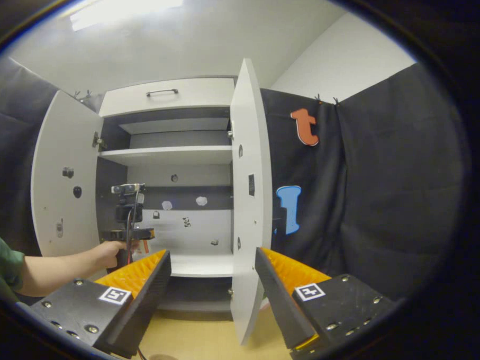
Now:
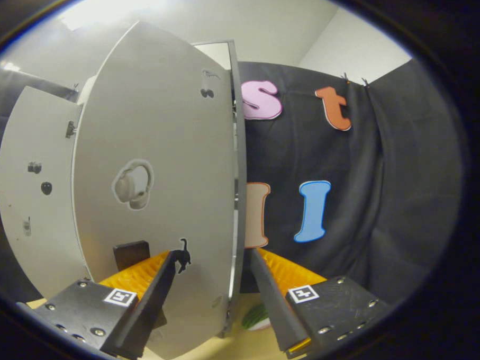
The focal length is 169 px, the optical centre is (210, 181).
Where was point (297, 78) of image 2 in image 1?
[277, 102]
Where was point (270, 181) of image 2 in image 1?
hidden
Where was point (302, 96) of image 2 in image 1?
[279, 118]
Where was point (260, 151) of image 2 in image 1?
hidden
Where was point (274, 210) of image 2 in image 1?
hidden
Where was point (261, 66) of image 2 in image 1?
hidden
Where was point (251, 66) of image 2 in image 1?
hidden
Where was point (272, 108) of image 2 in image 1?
hidden
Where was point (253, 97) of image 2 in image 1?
hidden
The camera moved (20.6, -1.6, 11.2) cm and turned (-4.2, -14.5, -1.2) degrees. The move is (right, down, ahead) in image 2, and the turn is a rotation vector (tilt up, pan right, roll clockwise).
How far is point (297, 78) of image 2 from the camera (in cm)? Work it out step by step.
In image 1: (277, 102)
Lens distortion: too large to triangulate
Depth ≈ 65.1 cm
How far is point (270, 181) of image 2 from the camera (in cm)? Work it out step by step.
In image 1: hidden, so can't triangulate
Depth ≈ 68.2 cm
